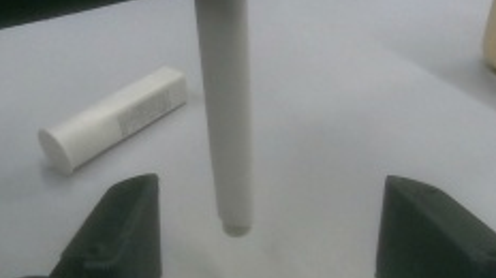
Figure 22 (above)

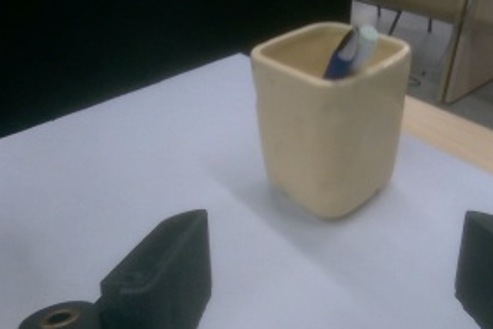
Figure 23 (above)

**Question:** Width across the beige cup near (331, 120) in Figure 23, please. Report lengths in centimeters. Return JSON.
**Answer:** {"value_cm": 9.9}

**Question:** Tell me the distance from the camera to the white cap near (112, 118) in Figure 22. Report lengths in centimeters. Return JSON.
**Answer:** {"value_cm": 25.2}

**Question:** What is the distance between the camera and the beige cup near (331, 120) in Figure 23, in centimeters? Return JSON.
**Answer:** {"value_cm": 22.1}

